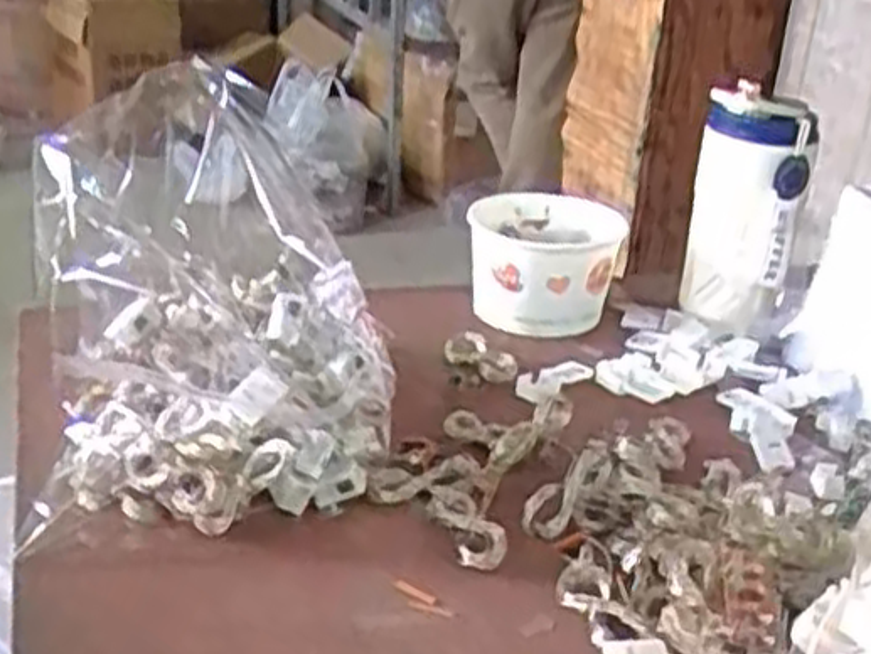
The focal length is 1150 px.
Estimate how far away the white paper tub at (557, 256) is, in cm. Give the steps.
Opposite edges: (468, 225), (629, 226)
Actual span ≈ 11.8 cm
Span in the image = √((629 - 468)² + (226 - 225)²) = 161 px
Distance from the camera = focal length · actual span / span in the image = 1150 · 11.8 / 161 = 84.3 cm
